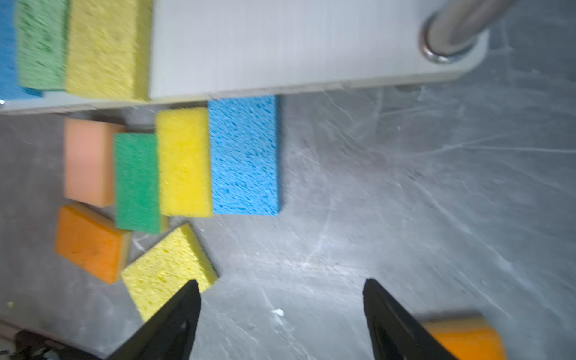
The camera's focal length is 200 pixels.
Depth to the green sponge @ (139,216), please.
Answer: About 25.2 centimeters.
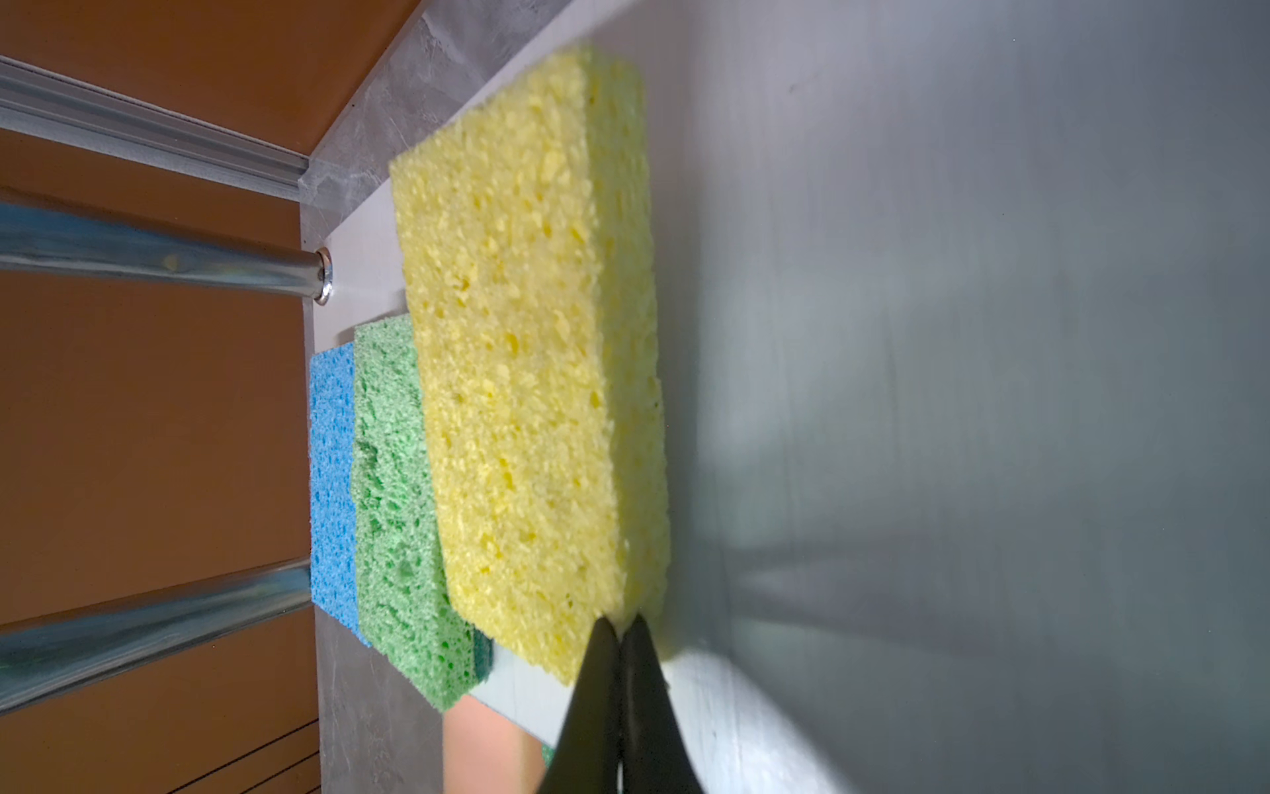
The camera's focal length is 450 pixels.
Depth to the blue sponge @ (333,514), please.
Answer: About 21.3 centimeters.
